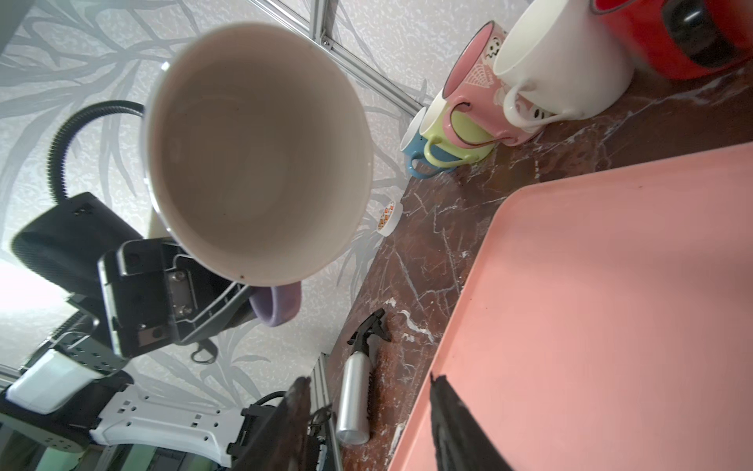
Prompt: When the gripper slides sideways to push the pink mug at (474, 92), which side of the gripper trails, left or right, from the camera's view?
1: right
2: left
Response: 2

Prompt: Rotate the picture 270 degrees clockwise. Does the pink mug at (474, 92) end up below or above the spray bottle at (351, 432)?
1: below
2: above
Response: 2

